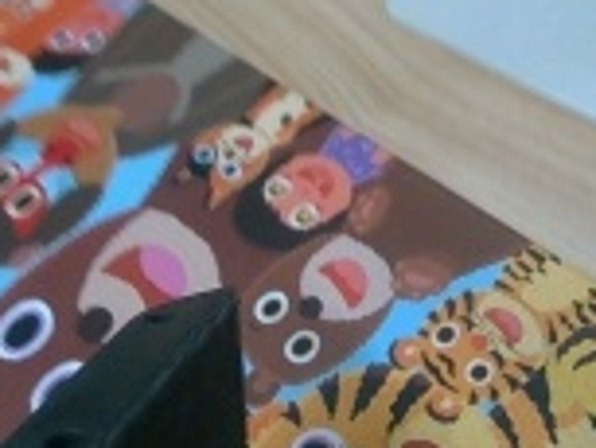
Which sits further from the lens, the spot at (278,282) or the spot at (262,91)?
the spot at (262,91)
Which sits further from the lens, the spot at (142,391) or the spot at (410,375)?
the spot at (410,375)
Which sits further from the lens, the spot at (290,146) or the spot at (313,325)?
the spot at (290,146)
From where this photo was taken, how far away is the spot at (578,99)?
around 15.5 cm
